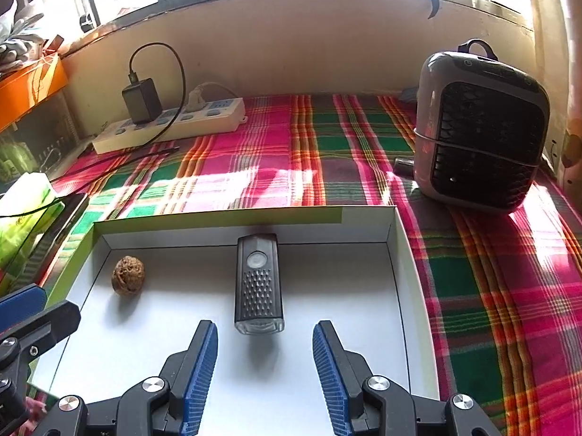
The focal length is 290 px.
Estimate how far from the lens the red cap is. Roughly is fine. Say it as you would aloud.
not in this picture
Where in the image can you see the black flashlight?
(258, 283)
